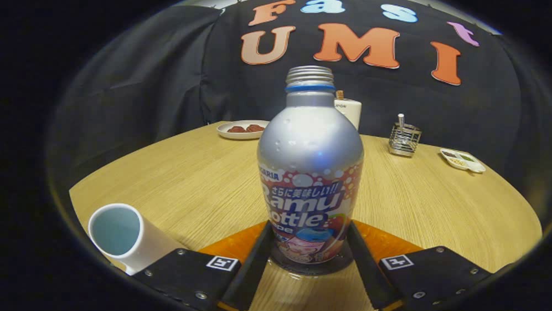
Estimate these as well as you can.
[request] what is distance of pixel [405, 129] to the camera
In cm, please. Digits only.
[reply] 42.8
[request] What's the z-distance of pixel [230, 260] from the camera? In cm, please. Digits only.
[reply] 7.6
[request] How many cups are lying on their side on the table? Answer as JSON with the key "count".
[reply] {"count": 1}
[request] What's the distance from my viewpoint to pixel [293, 133]? In cm, please. Digits only.
[reply] 9.2
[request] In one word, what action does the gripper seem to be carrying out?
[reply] Grasping
[request] How far does the camera sit from the spot at [390, 243]? In cm, please. Digits only.
[reply] 8.5
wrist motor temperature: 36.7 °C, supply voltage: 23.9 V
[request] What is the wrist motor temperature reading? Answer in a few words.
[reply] 36.7 °C
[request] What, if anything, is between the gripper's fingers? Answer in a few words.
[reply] A silver metal bottle
